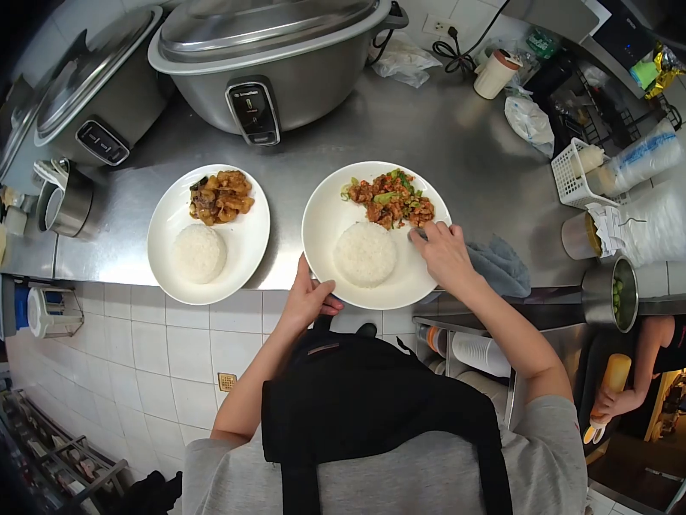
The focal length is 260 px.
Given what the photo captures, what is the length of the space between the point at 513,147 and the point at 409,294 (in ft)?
1.764

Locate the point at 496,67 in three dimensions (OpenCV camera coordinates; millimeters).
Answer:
(364, -482, 444)

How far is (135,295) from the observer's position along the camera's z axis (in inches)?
46.88

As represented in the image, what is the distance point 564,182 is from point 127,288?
2.054m

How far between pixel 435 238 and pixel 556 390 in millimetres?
298

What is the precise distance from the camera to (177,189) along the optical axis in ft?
1.389

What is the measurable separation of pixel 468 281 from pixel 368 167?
0.267 metres

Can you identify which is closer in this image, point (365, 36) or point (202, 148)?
point (365, 36)

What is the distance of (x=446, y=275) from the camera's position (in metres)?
0.360

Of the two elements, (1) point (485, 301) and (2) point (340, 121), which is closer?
(1) point (485, 301)

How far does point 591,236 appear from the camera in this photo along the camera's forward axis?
15.22 inches

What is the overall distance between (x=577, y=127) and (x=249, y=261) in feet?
3.326

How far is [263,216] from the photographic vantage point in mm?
429

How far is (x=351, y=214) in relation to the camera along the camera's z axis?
0.466 metres

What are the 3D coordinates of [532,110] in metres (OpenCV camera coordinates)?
(0.494, -0.407, 0.490)

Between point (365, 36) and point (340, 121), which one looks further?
point (340, 121)

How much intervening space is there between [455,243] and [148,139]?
0.721 meters

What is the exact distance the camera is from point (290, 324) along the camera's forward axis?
0.349m

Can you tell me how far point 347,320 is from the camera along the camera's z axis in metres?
1.209

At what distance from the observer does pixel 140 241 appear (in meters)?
0.445

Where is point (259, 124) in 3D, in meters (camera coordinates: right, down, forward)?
(-0.143, -0.222, 0.386)

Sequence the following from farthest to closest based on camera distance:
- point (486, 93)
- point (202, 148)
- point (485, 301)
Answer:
point (486, 93) > point (202, 148) > point (485, 301)

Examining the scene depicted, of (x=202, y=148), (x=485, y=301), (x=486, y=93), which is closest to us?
(x=485, y=301)
